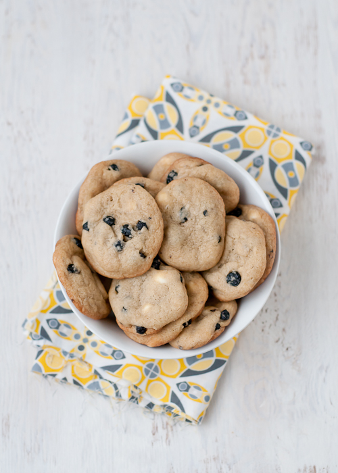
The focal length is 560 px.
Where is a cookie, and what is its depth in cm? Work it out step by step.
Location: (122, 231)
Edges: (115, 278), (128, 182)
Size in the image = √((128 - 115)² + (278 - 182)²) = 97 px
Physical size ≈ 7.0 cm
Distance = focal length × physical size / size in the image = 560 × 7.0 / 97 = 40.4 cm
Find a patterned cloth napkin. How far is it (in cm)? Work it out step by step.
Location: (182, 373)
Edges: (104, 394), (236, 108)
Size in the image = √((236 - 104)² + (394 - 108)²) = 315 px
Physical size ≈ 28.2 cm
Distance = focal length × physical size / size in the image = 560 × 28.2 / 315 = 50.1 cm
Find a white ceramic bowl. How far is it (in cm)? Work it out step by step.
Location: (247, 195)
Edges: (163, 357), (188, 142)
Size in the image = √((188 - 163)² + (357 - 142)²) = 216 px
Physical size ≈ 16.7 cm
Distance = focal length × physical size / size in the image = 560 × 16.7 / 216 = 43.3 cm
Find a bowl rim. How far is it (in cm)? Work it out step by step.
Location: (221, 338)
Edges: (164, 359), (184, 142)
Size in the image = √((184 - 164)² + (359 - 142)²) = 218 px
Physical size ≈ 16.5 cm
Distance = focal length × physical size / size in the image = 560 × 16.5 / 218 = 42.4 cm
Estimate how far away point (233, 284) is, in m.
0.416
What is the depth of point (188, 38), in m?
0.557
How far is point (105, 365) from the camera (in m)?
0.497
